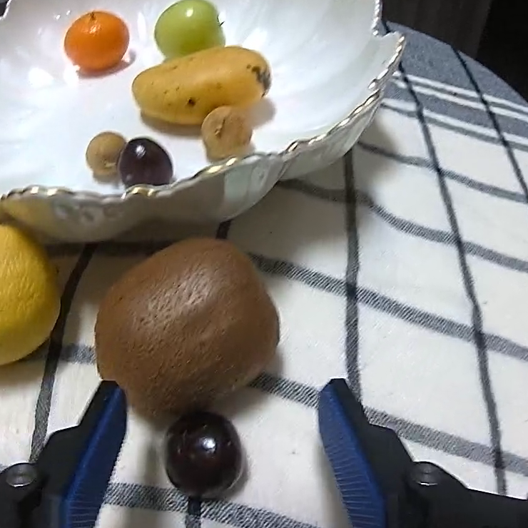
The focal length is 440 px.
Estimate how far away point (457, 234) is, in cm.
20.0
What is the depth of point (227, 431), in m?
0.132
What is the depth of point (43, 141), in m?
0.244
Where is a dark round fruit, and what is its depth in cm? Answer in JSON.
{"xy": [200, 447], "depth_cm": 12.7}
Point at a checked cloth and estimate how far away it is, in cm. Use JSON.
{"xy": [430, 270], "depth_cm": 18.8}
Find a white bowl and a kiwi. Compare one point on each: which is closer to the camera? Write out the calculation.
White bowl: pixel (2, 122), depth ≈ 25.0 cm
Kiwi: pixel (188, 325), depth ≈ 12.7 cm
Depths: 12.7 < 25.0
Answer: kiwi
